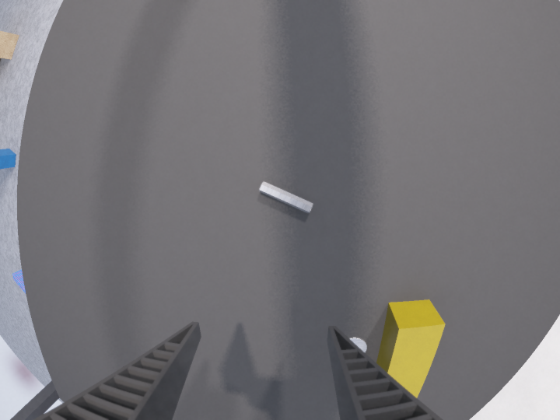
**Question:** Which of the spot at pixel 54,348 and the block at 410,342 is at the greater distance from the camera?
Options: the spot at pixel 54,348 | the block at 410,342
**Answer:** the spot at pixel 54,348

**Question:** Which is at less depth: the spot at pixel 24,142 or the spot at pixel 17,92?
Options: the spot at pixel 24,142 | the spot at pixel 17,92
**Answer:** the spot at pixel 24,142

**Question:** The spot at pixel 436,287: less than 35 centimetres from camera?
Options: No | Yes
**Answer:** Yes

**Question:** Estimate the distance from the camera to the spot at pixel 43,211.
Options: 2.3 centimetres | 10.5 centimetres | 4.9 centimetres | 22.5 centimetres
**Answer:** 22.5 centimetres

